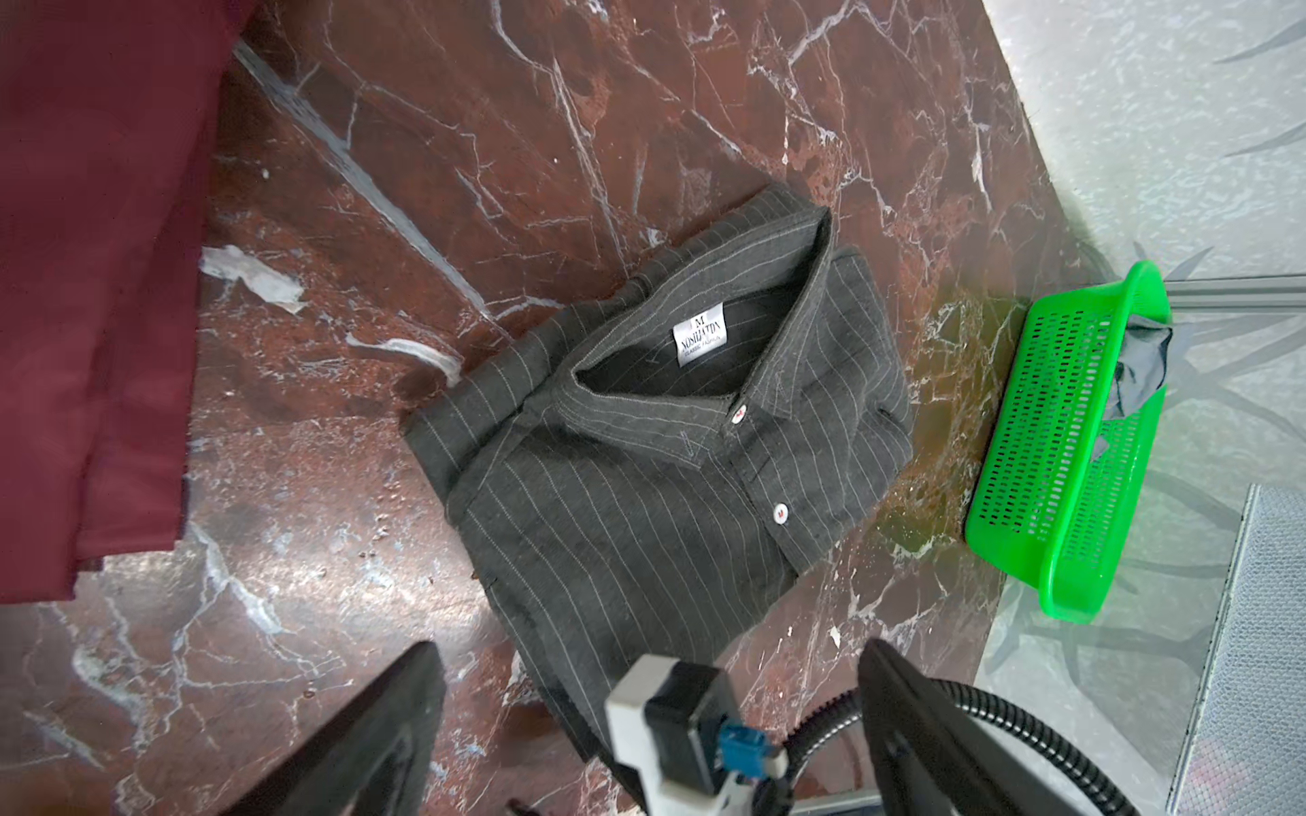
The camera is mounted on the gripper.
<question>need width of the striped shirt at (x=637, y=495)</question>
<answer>285 mm</answer>
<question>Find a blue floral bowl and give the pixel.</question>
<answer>Can't see any blue floral bowl</answer>
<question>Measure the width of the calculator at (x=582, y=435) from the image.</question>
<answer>Not in the image</answer>
